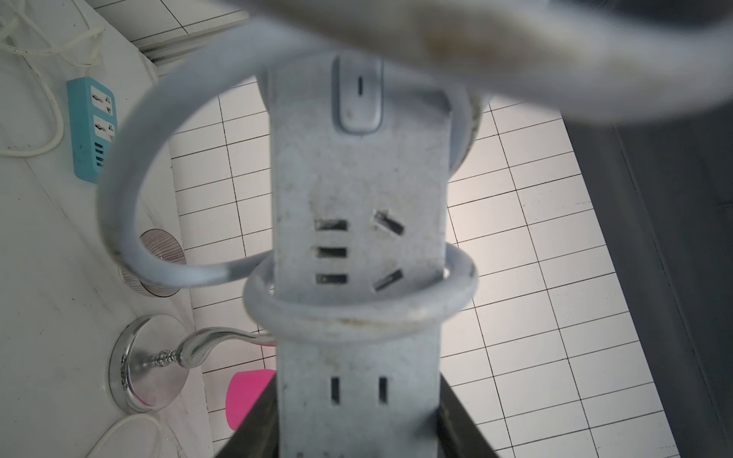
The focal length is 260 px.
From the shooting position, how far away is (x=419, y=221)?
0.07 m

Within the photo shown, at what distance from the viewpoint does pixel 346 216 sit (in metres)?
0.07

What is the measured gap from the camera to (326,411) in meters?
0.07

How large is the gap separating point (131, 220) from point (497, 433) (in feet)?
2.26

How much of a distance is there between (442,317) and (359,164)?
0.04 meters

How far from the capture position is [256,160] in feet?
2.03

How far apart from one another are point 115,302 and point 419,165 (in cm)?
54.0

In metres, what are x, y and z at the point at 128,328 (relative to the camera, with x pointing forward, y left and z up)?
(0.413, 0.368, -0.150)

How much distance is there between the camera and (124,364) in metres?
0.38

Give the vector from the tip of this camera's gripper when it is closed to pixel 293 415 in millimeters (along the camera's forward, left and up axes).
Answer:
(-25, 18, 3)

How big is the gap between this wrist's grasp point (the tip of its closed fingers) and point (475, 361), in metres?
0.55

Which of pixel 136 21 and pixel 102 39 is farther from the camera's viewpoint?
pixel 136 21

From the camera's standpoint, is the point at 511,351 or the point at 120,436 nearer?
the point at 120,436

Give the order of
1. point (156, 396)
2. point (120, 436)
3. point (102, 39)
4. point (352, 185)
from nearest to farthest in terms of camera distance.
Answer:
point (352, 185), point (120, 436), point (156, 396), point (102, 39)

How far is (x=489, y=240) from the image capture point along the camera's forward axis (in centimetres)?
56.6

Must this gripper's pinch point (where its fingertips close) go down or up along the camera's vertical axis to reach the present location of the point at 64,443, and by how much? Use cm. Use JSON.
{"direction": "down", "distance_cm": 19.3}

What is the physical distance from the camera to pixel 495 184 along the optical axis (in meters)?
0.58

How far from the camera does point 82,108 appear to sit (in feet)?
1.32

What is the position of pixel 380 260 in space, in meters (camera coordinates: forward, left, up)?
(0.068, -0.006, -0.008)

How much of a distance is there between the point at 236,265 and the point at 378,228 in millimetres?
59

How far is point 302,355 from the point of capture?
6.9cm

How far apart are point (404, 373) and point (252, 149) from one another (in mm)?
649

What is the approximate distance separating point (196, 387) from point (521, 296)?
27.87 inches

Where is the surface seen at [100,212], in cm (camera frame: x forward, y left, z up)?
(6.0, 6.0, 0.4)

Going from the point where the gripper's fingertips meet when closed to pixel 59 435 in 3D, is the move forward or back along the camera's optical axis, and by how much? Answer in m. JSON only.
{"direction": "forward", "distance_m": 0.212}

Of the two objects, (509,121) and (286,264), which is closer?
(286,264)

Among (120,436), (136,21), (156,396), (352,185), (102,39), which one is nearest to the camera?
(352,185)
